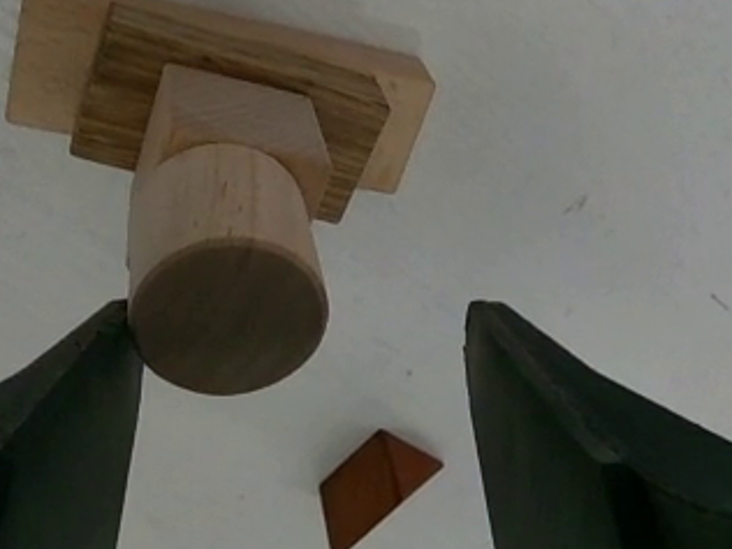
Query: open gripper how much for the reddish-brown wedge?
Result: ~2.1 cm
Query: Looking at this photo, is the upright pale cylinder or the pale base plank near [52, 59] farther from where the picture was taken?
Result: the pale base plank
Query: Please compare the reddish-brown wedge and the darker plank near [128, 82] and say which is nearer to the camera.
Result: the darker plank
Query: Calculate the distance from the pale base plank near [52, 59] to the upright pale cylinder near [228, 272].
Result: ~8.4 cm
